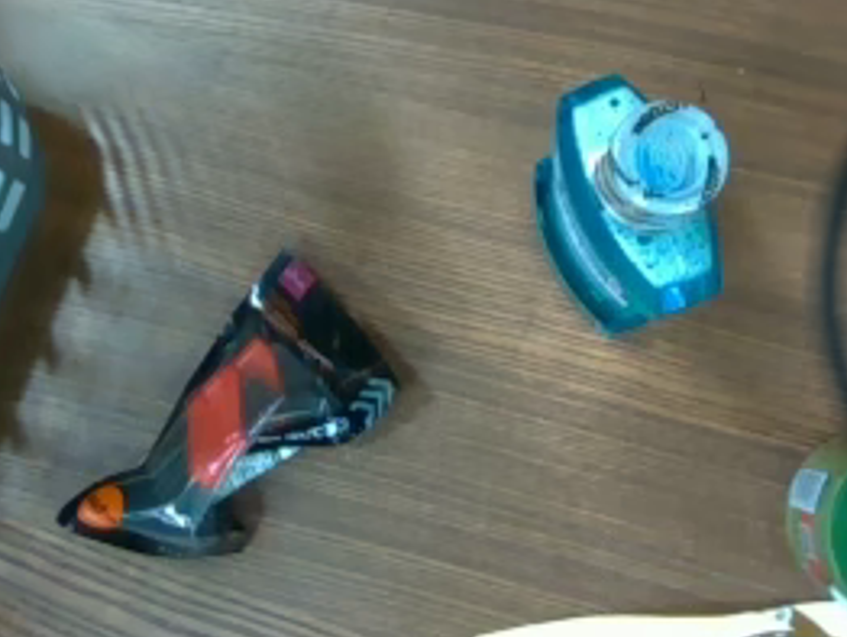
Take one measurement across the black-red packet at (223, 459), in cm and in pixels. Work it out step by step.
Actual span ≈ 12.1 cm
Edge pixels: (147, 550), (348, 314)
Apparent span = sqrt((348 - 147)^2 + (550 - 314)^2) = 310 px
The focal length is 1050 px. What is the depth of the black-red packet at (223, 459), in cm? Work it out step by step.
Distance = focal length * actual span / apparent span = 1050 * 12.1 / 310 = 41.0 cm
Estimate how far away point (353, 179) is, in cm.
46.2
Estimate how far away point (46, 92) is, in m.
0.48
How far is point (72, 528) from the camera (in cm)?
41.2
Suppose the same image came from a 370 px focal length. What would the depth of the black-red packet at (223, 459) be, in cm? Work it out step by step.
Distance = focal length * actual span / apparent span = 370 * 12.1 / 310 = 14.4 cm
